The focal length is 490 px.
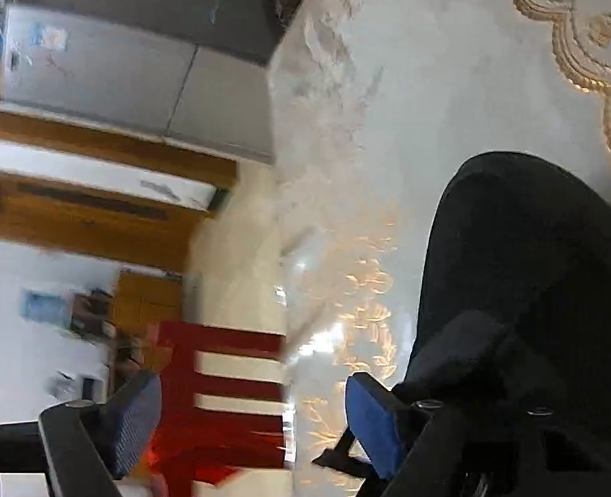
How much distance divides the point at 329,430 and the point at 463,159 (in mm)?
244

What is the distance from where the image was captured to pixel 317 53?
0.581 metres

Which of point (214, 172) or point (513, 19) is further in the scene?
point (214, 172)

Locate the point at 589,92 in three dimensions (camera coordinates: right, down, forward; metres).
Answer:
(0.157, -0.084, 0.232)

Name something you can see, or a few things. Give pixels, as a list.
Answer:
- red chair [224, 429]

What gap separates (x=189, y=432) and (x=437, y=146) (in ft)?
2.110

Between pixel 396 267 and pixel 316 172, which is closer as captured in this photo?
pixel 396 267

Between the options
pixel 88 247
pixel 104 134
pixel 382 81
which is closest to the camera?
pixel 382 81

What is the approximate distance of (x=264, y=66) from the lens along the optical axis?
6.427 ft

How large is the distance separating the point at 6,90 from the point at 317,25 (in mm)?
1814

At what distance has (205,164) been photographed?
10.691 ft

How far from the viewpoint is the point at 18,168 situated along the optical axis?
2973mm

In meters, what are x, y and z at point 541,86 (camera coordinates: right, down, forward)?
(0.143, -0.096, 0.265)

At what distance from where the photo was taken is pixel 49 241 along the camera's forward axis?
3524 mm

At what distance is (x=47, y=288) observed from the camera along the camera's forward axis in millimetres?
3773

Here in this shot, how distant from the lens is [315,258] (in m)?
0.494

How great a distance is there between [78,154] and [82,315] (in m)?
1.423

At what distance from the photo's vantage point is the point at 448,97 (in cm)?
34.6
